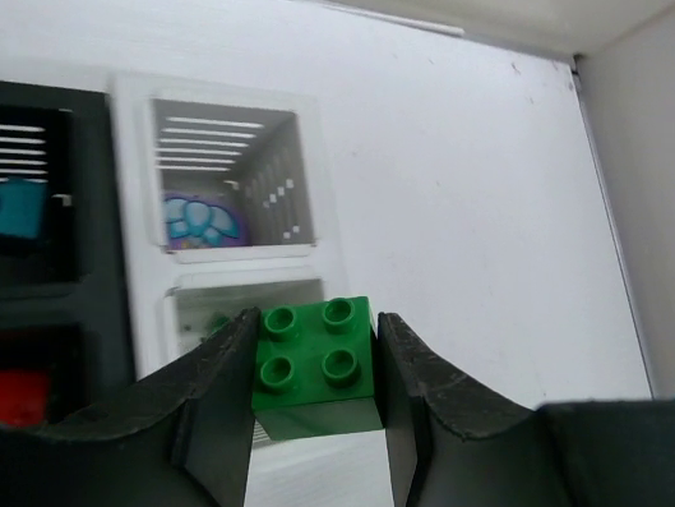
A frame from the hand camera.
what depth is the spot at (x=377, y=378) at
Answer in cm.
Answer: Around 12.5 cm
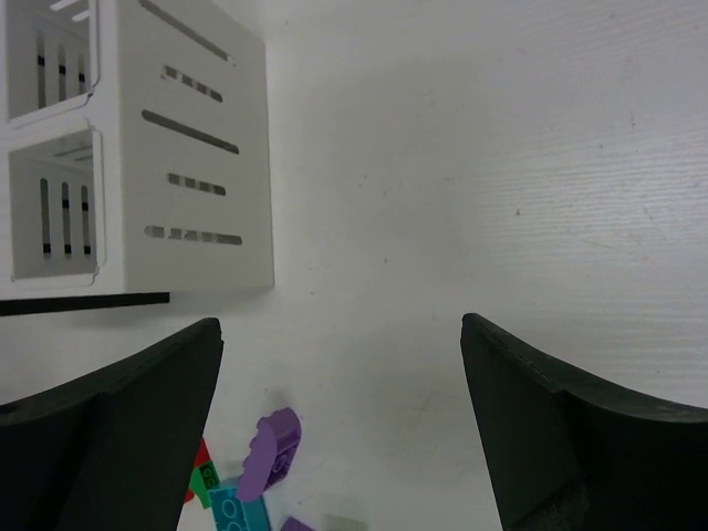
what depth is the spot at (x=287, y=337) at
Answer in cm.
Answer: Around 32.5 cm
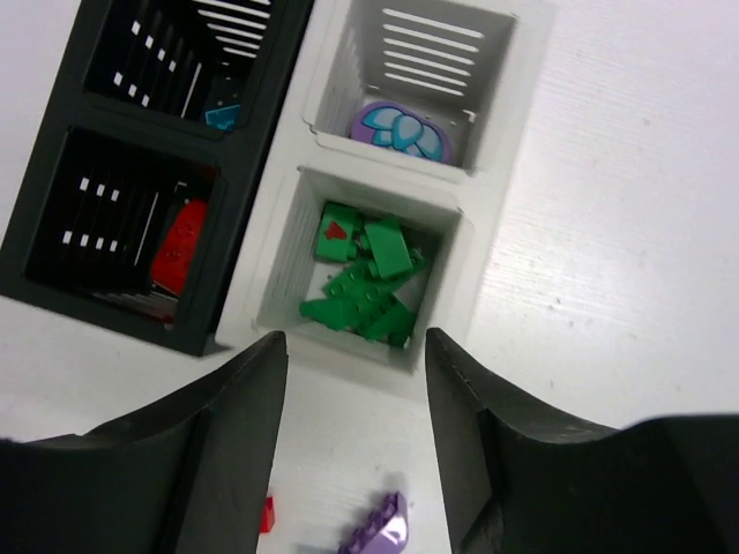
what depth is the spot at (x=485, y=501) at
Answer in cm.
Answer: Around 7.0 cm
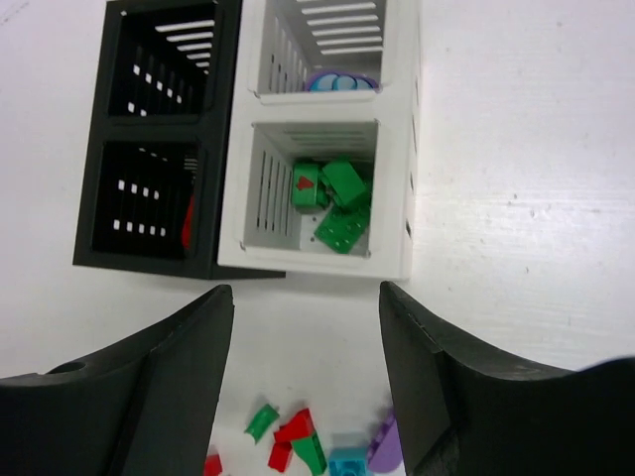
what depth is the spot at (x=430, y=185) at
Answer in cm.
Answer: Around 33.0 cm
